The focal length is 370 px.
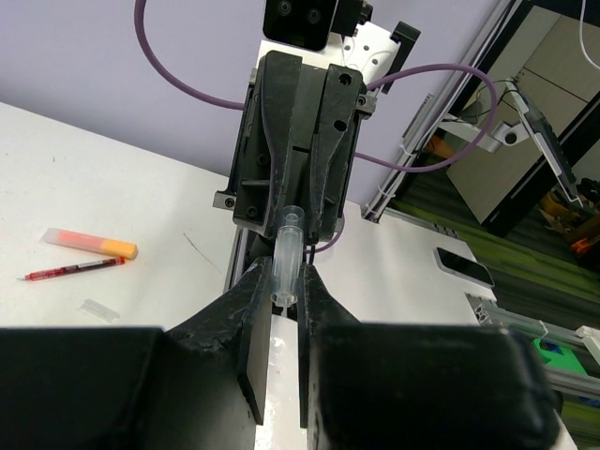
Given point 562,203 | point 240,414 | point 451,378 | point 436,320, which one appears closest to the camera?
point 451,378

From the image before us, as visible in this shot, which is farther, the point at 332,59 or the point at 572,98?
the point at 572,98

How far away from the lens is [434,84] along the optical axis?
0.722m

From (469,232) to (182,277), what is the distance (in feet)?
9.723

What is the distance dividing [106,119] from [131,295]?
44.5 centimetres

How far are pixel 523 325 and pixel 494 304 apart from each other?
6.9cm

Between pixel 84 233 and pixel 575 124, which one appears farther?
pixel 575 124

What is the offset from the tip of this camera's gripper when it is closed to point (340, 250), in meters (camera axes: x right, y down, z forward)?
(0.089, 0.029, 0.600)

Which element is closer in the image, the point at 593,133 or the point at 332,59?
the point at 332,59

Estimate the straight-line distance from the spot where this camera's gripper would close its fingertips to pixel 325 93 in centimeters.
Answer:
10.7

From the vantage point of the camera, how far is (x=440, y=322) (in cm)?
69.9

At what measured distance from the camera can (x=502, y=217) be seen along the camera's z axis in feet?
10.438

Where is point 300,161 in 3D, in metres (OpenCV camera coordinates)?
(0.000, -0.036, 0.202)

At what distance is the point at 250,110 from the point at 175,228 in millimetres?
444

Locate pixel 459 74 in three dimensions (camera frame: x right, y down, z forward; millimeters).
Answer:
(300, -289, 686)

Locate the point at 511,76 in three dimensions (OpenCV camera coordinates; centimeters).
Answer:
(193.6, -139.1, 333.7)

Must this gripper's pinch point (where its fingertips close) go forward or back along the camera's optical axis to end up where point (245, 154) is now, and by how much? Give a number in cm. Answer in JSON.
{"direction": "forward", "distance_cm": 6.6}

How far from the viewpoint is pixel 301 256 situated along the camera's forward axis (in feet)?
0.476

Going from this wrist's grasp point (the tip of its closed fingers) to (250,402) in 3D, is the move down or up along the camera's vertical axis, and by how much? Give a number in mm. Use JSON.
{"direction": "down", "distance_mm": 26}

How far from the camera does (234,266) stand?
1.970 ft

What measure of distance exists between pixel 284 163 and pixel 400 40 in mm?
353

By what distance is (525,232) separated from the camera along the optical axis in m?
3.596

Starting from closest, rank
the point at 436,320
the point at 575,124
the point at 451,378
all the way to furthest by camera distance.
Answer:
the point at 451,378 < the point at 436,320 < the point at 575,124

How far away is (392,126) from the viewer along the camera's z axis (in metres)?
0.775

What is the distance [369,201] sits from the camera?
2.919ft

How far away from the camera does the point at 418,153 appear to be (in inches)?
30.65

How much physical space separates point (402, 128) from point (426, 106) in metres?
0.064
